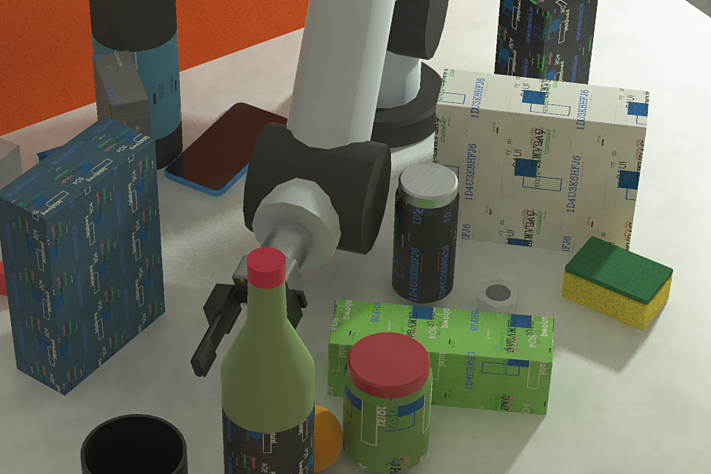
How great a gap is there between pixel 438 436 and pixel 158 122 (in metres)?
0.487

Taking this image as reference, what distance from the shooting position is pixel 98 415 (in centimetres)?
174.5

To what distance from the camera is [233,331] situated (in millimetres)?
1836

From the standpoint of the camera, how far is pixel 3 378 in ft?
5.839

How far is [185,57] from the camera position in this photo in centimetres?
233.3

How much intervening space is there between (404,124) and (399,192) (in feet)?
0.834

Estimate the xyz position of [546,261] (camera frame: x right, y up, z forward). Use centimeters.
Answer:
(19.3, -2.5, 192.5)

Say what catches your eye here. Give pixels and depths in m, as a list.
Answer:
- sponge (617,283): 1.840 m

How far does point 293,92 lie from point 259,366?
418mm

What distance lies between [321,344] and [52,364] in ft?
0.851

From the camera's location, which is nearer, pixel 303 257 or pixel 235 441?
pixel 235 441

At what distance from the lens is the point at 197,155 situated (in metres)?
2.035

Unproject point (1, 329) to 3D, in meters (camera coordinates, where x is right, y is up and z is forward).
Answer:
(-0.341, -0.090, 1.831)

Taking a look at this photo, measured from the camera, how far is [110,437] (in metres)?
1.622

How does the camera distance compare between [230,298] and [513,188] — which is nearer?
[230,298]

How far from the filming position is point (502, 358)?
5.633 feet

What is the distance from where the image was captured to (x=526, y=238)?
1.934 meters
